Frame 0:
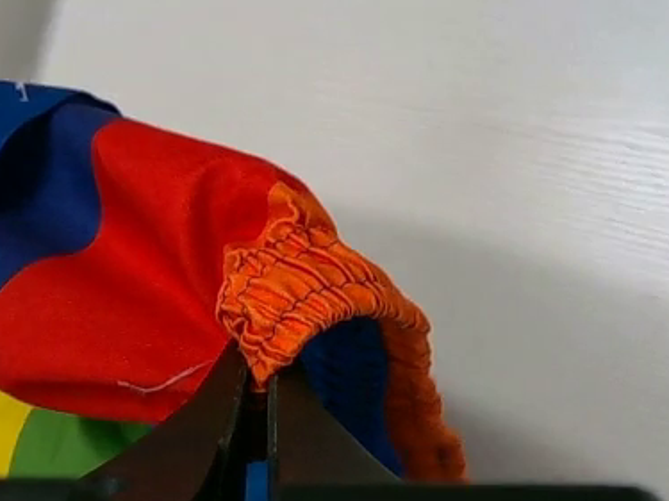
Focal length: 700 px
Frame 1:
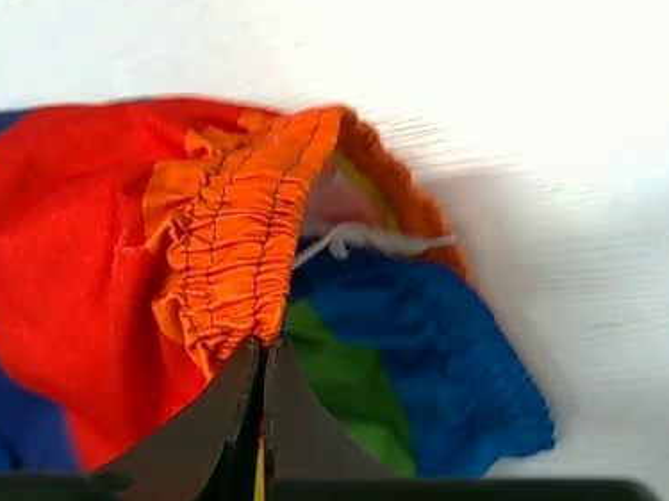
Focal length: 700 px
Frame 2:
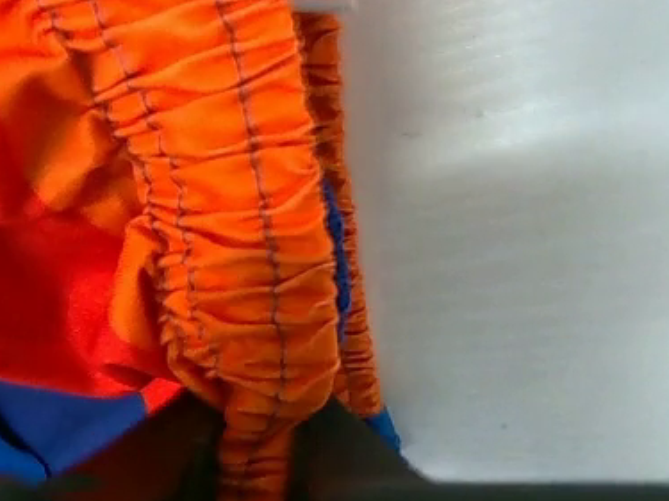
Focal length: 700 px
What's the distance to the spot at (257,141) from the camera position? 9.7 cm.
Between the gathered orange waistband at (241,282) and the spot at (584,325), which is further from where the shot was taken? The spot at (584,325).
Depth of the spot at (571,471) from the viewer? 15.5 cm.
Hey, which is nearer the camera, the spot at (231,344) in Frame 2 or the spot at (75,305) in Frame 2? The spot at (231,344) in Frame 2.
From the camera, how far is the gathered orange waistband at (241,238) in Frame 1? 16.1 cm.
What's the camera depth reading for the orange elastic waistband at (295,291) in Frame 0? 12.8 cm.
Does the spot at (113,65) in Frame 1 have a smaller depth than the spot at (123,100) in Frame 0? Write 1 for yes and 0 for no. 1
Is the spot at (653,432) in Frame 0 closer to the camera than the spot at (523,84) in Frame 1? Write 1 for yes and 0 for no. 0
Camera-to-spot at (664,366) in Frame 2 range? 13.6 cm.
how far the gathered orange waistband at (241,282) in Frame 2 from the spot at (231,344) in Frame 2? 1.0 cm.
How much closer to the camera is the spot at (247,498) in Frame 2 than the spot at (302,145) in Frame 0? 45.6 cm.
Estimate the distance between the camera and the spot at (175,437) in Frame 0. 8.9 cm.
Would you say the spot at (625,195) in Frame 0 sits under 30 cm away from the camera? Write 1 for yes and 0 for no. 0
